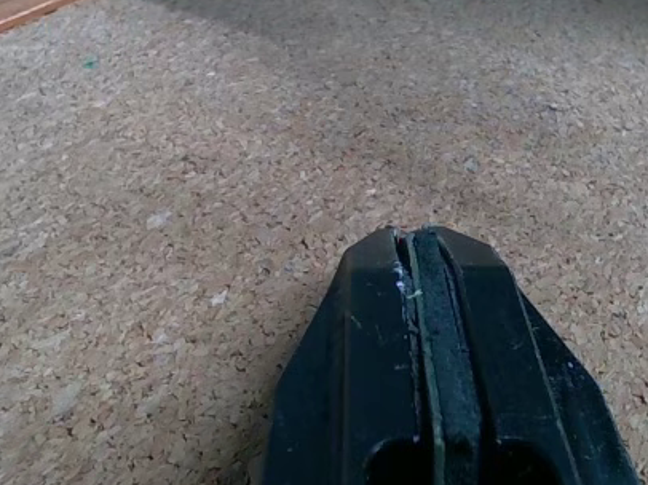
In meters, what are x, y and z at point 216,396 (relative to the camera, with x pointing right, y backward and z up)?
(-0.017, -0.101, -0.024)

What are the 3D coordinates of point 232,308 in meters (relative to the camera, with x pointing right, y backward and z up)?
(-0.016, -0.112, -0.012)

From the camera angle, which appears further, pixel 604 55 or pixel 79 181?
pixel 604 55

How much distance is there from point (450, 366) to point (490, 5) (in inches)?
6.08

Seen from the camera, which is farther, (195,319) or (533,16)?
(533,16)

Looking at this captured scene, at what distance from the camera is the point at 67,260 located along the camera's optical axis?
4.72 inches

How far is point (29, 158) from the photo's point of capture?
14.0 centimetres

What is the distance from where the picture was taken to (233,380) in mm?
103

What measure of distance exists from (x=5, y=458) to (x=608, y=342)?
0.317ft

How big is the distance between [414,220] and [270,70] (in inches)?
2.52

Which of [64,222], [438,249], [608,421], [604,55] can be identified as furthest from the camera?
[604,55]

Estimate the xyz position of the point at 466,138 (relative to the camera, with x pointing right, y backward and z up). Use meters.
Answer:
(0.033, -0.144, 0.024)

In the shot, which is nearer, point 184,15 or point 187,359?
point 187,359

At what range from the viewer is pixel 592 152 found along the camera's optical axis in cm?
14.1

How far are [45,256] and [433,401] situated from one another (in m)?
0.086

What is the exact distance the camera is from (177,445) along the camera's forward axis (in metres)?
0.096

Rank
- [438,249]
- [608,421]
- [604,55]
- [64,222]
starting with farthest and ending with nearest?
[604,55] > [64,222] > [438,249] > [608,421]

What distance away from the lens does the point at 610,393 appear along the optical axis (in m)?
0.100

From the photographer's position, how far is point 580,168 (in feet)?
0.449

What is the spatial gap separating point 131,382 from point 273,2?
130 millimetres

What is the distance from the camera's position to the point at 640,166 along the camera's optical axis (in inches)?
5.40

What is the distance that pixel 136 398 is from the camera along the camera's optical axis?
3.97 inches

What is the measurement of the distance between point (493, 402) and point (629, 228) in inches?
3.11
